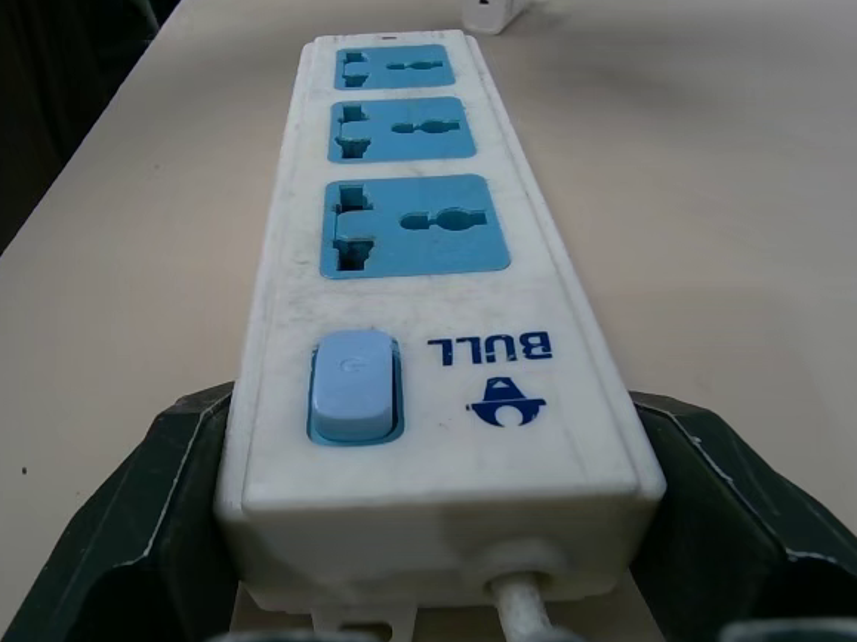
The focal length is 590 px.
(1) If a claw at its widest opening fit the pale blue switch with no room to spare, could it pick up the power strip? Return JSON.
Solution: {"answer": "no"}
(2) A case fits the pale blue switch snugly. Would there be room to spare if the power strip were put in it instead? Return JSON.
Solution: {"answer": "no"}
